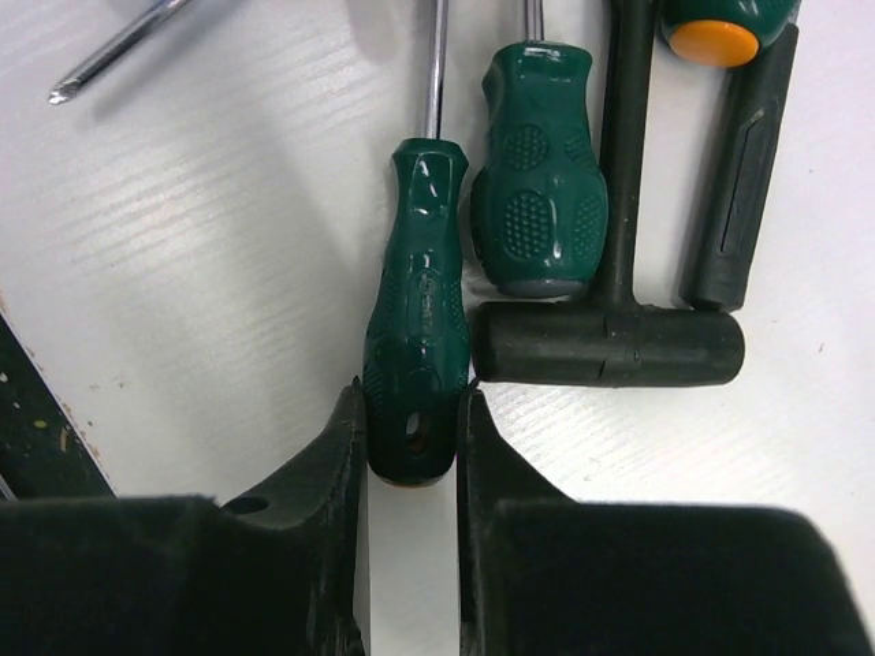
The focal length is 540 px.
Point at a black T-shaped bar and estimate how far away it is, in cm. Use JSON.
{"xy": [609, 343], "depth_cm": 13.8}
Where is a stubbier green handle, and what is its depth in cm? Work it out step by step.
Pixel: (540, 205)
Edge pixels: (539, 43), (539, 297)
Span in the image = 297 - 43 = 254 px
Real span ≈ 6.0 cm
Depth = focal length × real span / span in the image = 540 × 6.0 / 254 = 12.8 cm
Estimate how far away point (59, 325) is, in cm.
13.5
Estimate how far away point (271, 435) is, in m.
0.15
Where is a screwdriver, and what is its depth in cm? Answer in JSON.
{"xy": [417, 293], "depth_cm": 12.7}
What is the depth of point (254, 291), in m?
0.14
